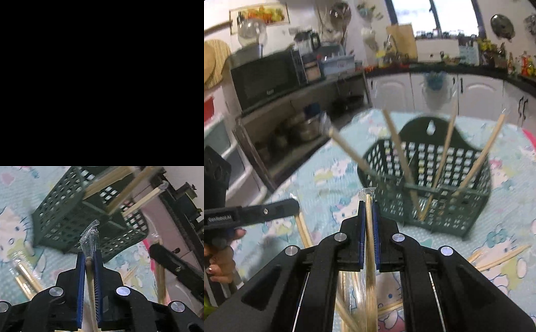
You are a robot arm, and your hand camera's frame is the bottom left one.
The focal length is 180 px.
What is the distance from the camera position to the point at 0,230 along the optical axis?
211 mm

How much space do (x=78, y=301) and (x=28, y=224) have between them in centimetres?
22.2

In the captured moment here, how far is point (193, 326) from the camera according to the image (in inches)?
2.42

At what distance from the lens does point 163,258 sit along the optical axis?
7.23 inches

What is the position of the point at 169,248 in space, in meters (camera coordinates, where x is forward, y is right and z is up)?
(0.706, 0.287, -0.005)

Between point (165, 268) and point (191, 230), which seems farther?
point (191, 230)

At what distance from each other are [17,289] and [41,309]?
0.152m

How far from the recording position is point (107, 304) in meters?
0.079

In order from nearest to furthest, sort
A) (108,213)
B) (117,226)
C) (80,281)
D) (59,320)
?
(59,320)
(80,281)
(108,213)
(117,226)

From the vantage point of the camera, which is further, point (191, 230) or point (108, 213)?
point (191, 230)

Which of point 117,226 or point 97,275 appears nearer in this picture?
point 97,275

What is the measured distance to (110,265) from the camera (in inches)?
15.08

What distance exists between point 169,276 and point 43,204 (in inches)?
22.76

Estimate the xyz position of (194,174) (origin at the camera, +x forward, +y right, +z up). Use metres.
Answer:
(1.191, 0.769, 0.559)

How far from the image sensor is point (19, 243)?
0.753 feet

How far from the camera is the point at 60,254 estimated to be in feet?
0.942

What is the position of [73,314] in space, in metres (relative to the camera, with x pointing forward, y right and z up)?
(0.069, -0.011, -0.028)

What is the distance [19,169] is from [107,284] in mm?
323

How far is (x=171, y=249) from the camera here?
0.702 meters

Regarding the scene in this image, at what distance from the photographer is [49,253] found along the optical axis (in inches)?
10.53

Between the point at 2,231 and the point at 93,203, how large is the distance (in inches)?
5.72

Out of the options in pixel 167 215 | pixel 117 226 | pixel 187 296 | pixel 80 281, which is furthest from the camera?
pixel 167 215

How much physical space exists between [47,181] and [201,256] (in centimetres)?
58.8
